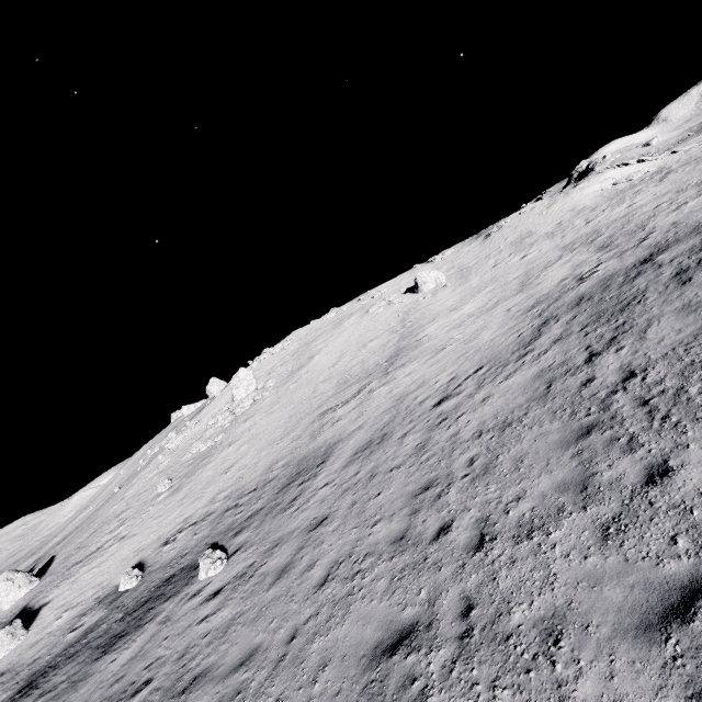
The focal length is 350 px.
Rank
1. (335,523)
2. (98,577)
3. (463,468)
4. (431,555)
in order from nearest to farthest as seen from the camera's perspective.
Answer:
(431,555)
(463,468)
(335,523)
(98,577)

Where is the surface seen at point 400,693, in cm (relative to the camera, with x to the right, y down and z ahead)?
(74, 506, 518)

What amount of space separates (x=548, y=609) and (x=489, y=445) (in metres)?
4.91

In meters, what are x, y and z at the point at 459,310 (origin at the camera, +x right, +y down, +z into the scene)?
(8.43, -3.12, 27.39)

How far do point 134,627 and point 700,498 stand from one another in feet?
54.7

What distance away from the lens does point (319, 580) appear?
8773mm

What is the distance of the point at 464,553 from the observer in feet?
22.5

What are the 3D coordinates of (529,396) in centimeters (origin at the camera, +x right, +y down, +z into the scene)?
(552, 141, 1088)

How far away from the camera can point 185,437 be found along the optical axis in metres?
40.8

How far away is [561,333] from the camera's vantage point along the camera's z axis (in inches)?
542

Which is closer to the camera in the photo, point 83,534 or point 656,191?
point 656,191

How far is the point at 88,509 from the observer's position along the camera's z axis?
5431 centimetres

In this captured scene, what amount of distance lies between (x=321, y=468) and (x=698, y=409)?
42.0 feet

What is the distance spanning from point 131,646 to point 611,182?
170 ft

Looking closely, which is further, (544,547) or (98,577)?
(98,577)

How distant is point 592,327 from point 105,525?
38.3 meters

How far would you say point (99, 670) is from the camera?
1118 centimetres

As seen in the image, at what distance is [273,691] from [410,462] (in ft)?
21.7

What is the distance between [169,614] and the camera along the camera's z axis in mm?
11859

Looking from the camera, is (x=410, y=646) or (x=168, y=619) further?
(x=168, y=619)

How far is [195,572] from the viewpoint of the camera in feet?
45.1

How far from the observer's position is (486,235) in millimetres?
49250

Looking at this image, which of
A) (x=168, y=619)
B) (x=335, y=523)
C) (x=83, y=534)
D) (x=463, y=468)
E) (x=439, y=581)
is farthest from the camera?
(x=83, y=534)
